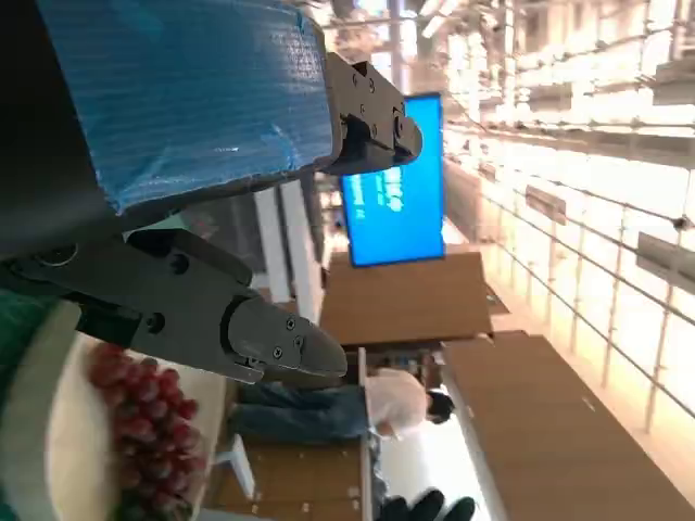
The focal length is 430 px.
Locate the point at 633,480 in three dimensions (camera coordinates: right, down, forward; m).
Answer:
(1.571, 1.187, 2.303)

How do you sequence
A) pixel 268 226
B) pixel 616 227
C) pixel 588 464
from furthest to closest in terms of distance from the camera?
1. pixel 616 227
2. pixel 588 464
3. pixel 268 226

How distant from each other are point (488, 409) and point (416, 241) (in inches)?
69.58

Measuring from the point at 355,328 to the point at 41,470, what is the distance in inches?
136.81

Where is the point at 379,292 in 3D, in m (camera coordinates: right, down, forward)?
(0.301, 0.263, 3.836)

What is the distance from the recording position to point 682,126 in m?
2.887

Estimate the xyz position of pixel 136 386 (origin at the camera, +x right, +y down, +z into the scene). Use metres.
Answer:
(-0.170, 0.100, 0.342)

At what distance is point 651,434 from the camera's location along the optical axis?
3.061 meters

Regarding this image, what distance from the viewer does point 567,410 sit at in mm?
2752

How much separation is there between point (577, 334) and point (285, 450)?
301.9cm

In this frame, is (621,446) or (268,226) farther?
(621,446)

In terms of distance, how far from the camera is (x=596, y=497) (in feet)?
7.294

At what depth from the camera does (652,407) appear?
310.8 centimetres

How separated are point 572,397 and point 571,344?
1.417 meters

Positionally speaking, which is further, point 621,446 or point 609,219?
point 609,219

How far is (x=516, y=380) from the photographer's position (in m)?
3.025

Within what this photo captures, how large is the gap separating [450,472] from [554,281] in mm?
2516

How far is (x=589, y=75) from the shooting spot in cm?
368.9

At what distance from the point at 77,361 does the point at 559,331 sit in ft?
15.333

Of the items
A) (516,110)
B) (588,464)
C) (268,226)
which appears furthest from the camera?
(516,110)

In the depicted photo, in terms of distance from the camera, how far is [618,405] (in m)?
3.370

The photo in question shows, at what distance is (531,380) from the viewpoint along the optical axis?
9.911 feet

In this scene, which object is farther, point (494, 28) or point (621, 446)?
point (494, 28)
